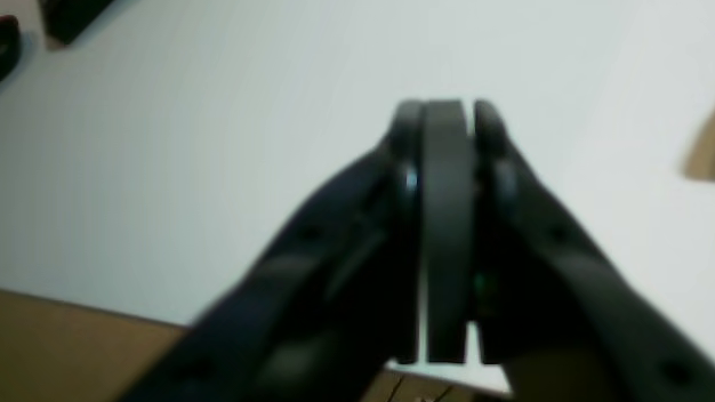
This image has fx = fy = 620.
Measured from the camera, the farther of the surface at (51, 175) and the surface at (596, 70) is the surface at (51, 175).
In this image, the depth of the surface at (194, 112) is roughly 0.30 m.
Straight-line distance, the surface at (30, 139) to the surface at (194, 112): 0.13 m.
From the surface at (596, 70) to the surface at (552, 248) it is 0.12 m.
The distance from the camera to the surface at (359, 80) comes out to 0.24 m.
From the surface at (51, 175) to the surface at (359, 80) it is 0.18 m.
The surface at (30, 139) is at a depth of 0.37 m.
